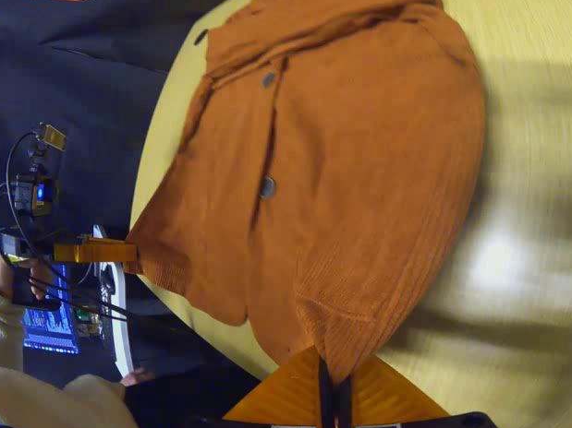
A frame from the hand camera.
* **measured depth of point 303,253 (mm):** 232
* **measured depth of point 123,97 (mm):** 822
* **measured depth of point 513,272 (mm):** 134
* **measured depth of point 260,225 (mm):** 286
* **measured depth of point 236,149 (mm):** 317
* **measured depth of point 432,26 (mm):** 169
